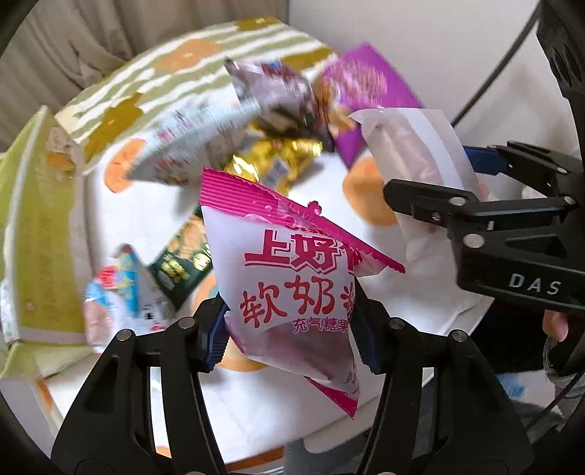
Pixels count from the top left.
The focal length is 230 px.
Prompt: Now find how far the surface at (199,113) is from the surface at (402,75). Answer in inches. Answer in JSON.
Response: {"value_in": 32.2}

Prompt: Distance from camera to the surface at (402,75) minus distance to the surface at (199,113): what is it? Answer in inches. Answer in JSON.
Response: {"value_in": 18.4}

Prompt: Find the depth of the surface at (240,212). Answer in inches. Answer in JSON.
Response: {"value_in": 3.4}

